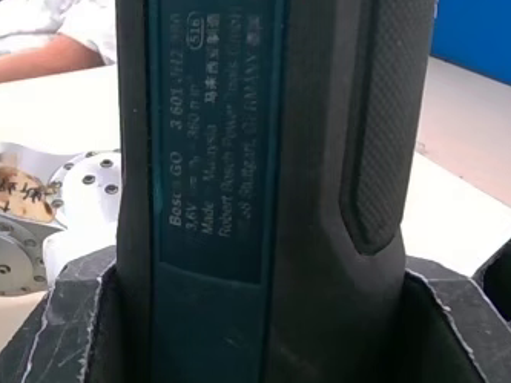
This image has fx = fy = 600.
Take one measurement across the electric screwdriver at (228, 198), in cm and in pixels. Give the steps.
Real size ≈ 3.2 cm
Edges: (123, 198), (404, 198)
Apparent size = 404 - 123 = 281 px
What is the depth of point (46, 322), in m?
0.07
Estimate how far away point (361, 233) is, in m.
0.07
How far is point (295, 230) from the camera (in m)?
0.06
